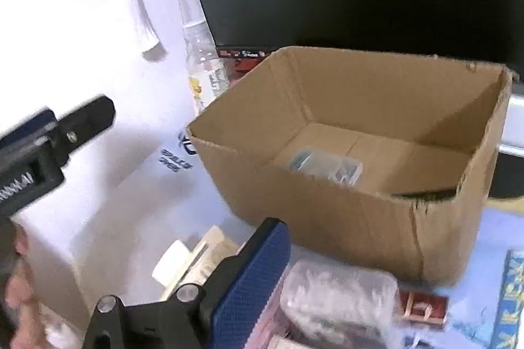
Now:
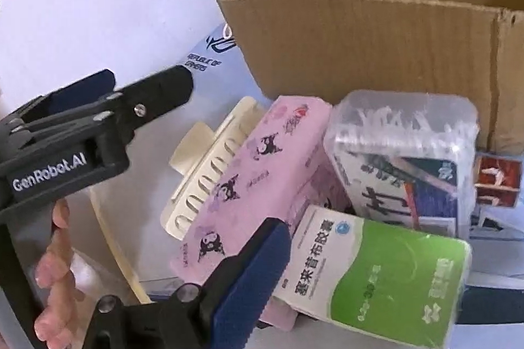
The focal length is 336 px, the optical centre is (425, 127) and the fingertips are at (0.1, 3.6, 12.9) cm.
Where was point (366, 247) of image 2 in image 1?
out of view
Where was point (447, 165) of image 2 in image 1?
[371, 328]
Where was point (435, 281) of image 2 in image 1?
out of view
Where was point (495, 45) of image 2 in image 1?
[414, 226]
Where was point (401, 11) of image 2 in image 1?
[340, 193]
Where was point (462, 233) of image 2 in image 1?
out of view
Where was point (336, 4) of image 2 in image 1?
[292, 177]
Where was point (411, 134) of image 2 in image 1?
[345, 301]
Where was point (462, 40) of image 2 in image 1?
[389, 218]
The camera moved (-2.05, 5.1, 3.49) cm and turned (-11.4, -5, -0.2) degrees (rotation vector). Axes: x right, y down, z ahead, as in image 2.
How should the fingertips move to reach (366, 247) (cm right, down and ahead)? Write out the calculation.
Same point in image 1: out of view, so can't triangulate
Depth by eye ≈ 12.8 cm
Right of the camera ≈ -2.4 cm
Down from the camera ≈ 4.8 cm
From the fingertips = (right, down, depth) - fingertips = (-2.4, 4.8, 12.8) - (0.1, 3.6, 12.9) = (-2.5, 1.2, -0.1) cm
Between the fingers? maybe
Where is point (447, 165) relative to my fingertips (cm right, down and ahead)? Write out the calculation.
Same point in image 1: (371, 328)
Lens distortion: too large to triangulate
Depth by eye ≈ 11.6 cm
Right of the camera = (x - centre x) × depth / focal length = (447 - 425) × 11.6 / 336 = 0.8 cm
Down from the camera = (y - centre y) × depth / focal length = (165 - 127) × 11.6 / 336 = 1.3 cm
From the fingertips = (right, down, depth) - fingertips = (0.8, 1.3, 11.6) - (0.1, 3.6, 12.9) = (0.7, -2.3, -1.3) cm
Between the fingers? no
